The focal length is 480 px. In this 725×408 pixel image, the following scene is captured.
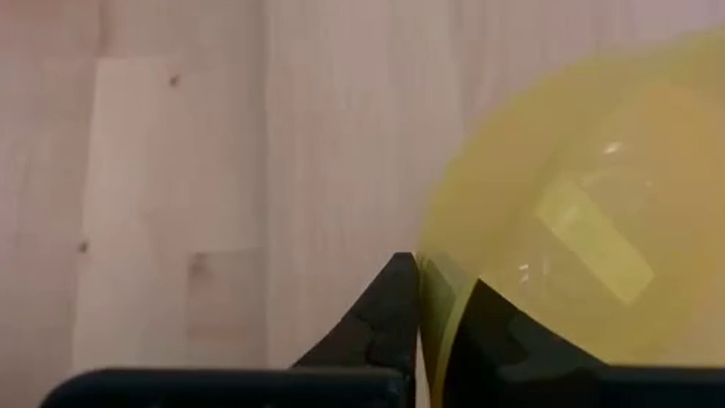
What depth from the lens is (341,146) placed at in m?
0.214

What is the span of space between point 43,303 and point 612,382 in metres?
0.224

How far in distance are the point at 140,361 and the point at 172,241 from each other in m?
0.050

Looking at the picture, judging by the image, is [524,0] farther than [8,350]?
Yes

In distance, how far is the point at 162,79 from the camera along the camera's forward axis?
8.69 inches

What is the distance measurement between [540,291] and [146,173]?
0.171 metres

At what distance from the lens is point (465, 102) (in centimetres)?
21.4

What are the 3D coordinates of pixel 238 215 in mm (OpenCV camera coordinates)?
(-54, 5, 207)

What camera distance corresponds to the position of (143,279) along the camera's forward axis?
200 millimetres

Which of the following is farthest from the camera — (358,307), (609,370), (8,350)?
(8,350)

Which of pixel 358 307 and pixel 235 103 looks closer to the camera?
pixel 358 307

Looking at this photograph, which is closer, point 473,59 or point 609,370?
point 609,370

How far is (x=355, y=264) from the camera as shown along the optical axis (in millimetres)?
202

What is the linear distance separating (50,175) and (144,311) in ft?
0.250

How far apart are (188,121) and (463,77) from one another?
12.8cm

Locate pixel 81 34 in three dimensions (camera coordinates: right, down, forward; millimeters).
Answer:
(-136, -82, 226)

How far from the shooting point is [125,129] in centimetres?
21.5

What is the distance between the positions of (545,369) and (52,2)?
0.897ft

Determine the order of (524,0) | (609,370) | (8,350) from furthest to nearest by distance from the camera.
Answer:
(524,0), (8,350), (609,370)

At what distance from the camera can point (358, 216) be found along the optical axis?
0.678 feet

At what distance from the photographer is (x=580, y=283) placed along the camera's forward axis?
0.419 feet

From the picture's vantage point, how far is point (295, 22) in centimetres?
22.8

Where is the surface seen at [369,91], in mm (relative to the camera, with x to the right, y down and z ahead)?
(3, -52, 219)
